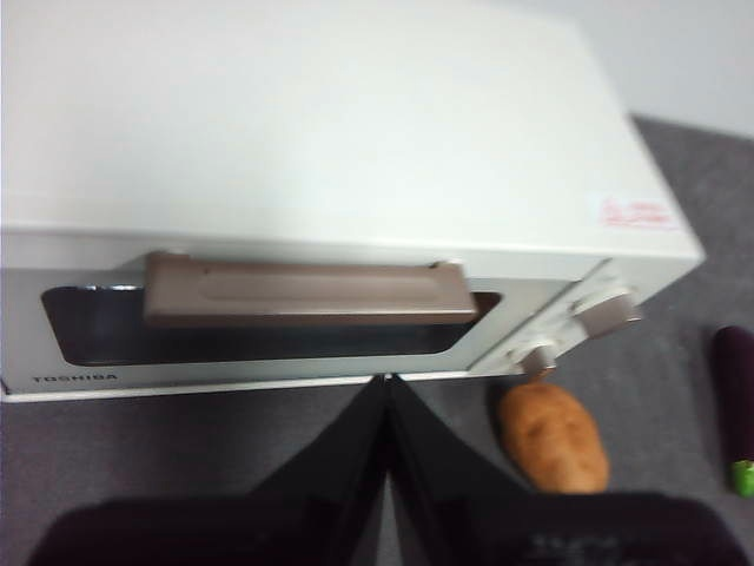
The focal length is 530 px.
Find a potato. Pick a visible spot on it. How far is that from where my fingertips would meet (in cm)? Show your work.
Where the fingertips would meet: pixel (390, 412), depth ≈ 12.3 cm
Potato: pixel (550, 435), depth ≈ 38.1 cm
Ahead = object depth − fingertip depth = 38.1 − 12.3 = 25.8 cm
Right of the fingertips ≈ 11.6 cm
Down from the fingertips ≈ 7.8 cm
Straight-line distance = √(ahead² + right² + down²) = √(25.8² + 11.6² + 7.8²) = 29.3 cm
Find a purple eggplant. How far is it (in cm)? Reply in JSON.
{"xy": [732, 342], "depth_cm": 53.2}
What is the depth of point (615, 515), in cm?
5.4
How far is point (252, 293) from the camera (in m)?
0.207
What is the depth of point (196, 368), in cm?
31.4
